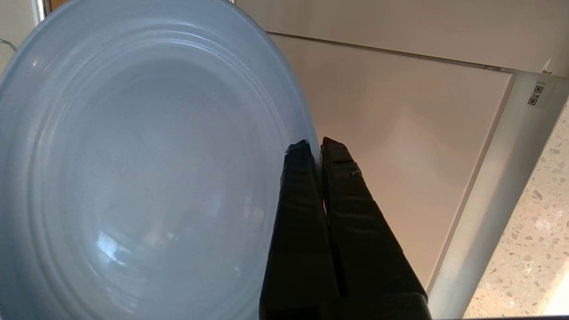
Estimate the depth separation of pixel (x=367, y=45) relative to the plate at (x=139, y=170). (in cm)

by 11.5 centimetres

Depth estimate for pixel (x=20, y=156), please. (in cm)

Looks like 17.6 centimetres.

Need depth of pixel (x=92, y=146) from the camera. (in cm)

I'd estimate 17.9 centimetres.

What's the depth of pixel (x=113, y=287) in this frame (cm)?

The depth is 17.6 centimetres.

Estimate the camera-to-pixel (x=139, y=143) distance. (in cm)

About 17.5 centimetres from the camera.

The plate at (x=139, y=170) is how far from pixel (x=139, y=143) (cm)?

Estimated: 1.5 centimetres.

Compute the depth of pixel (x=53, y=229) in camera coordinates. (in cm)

Pixel (x=53, y=229) sits about 18.4 centimetres away.

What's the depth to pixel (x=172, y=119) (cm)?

Roughly 17.0 centimetres.

